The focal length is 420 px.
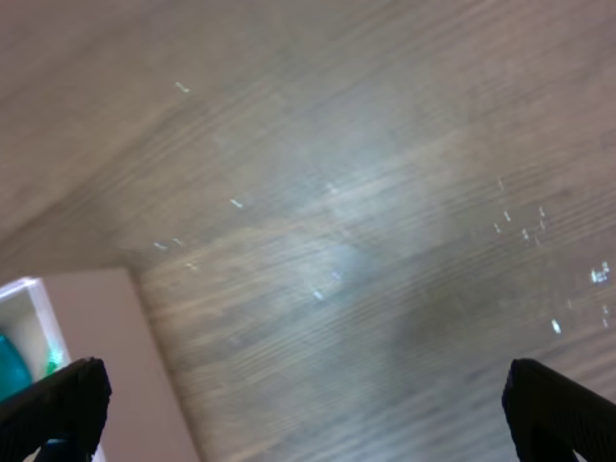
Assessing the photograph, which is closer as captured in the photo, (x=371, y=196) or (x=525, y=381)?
(x=525, y=381)

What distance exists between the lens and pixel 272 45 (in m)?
0.34

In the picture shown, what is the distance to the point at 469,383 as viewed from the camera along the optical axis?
307 millimetres

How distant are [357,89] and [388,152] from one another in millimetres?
56

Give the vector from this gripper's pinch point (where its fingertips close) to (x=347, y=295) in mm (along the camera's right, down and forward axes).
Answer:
(32, 16, 229)

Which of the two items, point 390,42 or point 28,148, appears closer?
point 390,42

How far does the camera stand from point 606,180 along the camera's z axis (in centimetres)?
29.5

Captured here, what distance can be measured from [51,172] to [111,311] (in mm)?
154

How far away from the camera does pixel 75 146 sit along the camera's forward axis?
36.8 centimetres

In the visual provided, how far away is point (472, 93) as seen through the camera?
1.021 ft

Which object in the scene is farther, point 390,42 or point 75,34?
point 75,34

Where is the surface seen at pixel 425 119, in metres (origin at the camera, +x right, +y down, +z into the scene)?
(0.089, -0.084, 0.317)

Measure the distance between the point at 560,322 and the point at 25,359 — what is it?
1.452 ft

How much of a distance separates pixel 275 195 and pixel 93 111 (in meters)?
0.19

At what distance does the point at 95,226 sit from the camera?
0.36 metres

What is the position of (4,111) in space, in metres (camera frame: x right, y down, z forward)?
(-0.285, -0.113, 0.381)

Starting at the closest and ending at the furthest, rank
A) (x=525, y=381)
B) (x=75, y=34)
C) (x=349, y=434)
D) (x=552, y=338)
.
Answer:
1. (x=525, y=381)
2. (x=552, y=338)
3. (x=349, y=434)
4. (x=75, y=34)

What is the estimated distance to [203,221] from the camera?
0.34 m

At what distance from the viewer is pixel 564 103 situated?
0.30 meters

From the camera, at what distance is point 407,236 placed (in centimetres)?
31.7

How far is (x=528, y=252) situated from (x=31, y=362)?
0.42 metres

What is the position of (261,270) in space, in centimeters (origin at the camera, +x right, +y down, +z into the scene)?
(-3.8, 3.1, 33.6)

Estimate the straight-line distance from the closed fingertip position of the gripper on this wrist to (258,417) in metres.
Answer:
0.27

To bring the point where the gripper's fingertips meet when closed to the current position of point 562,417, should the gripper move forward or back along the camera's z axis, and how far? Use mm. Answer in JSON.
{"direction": "back", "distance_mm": 20}

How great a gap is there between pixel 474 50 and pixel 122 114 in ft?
0.96

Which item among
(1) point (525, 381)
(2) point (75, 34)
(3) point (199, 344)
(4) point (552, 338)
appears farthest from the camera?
(2) point (75, 34)

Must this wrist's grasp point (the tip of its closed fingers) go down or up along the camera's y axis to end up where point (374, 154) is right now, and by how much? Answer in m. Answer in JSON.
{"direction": "up", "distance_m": 0.094}
